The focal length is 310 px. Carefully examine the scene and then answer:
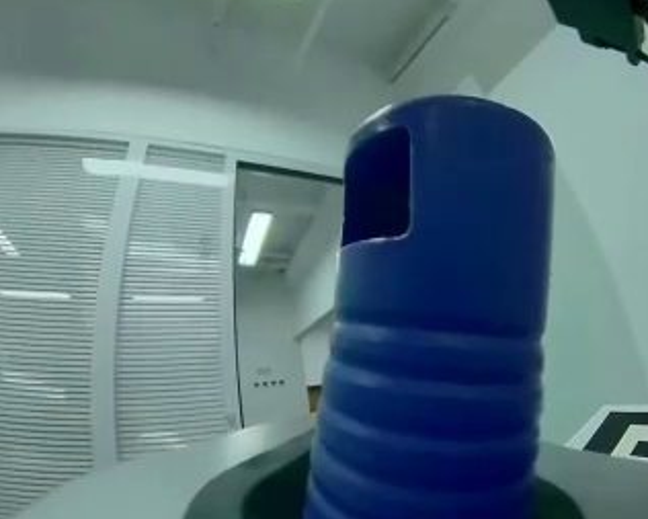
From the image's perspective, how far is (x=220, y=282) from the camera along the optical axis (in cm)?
145.3

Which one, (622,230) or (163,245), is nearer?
(622,230)

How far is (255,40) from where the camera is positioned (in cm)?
249.5

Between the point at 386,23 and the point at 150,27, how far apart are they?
6.576 ft

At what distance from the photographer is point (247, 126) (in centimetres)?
197.8

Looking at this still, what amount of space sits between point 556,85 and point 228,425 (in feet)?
6.94

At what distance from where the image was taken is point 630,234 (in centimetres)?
86.0

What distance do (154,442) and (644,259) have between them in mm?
2017

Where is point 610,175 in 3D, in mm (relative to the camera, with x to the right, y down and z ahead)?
(1150, -352, 921)

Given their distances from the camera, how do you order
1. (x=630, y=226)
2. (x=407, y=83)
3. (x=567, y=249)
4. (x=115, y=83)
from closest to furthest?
(x=630, y=226) < (x=567, y=249) < (x=115, y=83) < (x=407, y=83)

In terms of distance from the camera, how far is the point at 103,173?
1.45m

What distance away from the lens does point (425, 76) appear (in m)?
2.43

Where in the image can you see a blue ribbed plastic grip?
[433, 347]

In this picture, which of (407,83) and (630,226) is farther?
(407,83)

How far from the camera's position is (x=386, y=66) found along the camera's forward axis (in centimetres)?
278.0

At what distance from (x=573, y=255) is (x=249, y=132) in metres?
1.98

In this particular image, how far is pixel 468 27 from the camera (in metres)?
1.93

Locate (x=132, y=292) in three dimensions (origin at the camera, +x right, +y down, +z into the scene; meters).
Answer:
(-0.840, 0.141, 1.270)
